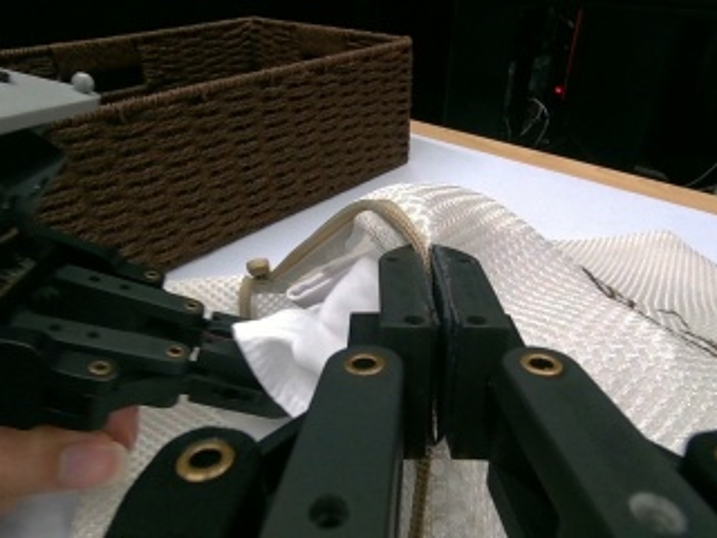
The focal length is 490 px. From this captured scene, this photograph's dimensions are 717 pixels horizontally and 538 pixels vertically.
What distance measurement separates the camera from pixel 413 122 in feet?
1.980

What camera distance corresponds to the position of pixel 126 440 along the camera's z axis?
174mm

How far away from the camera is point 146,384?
0.512ft

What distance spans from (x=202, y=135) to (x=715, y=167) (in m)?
1.629

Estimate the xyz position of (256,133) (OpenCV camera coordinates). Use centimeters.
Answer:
(-7.5, -10.0, 36.3)

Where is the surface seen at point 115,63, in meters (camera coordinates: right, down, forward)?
(-0.253, -0.214, 0.518)

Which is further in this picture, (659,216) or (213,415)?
(659,216)

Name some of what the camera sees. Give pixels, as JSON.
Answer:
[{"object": "garment", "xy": [301, 330]}, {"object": "mouth lifted", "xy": [420, 211]}]

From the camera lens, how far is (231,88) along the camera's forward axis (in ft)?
1.107

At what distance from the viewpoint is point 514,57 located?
4.705ft

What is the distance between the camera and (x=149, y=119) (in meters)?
0.308

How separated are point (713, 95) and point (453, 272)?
1744mm

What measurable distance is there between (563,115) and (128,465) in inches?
75.31

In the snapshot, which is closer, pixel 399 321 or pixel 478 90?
pixel 399 321

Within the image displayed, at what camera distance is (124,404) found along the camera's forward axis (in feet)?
0.497

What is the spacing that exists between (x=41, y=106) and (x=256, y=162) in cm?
24.9

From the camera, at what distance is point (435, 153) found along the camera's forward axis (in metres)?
0.518

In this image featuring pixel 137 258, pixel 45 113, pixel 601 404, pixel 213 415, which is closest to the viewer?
pixel 601 404
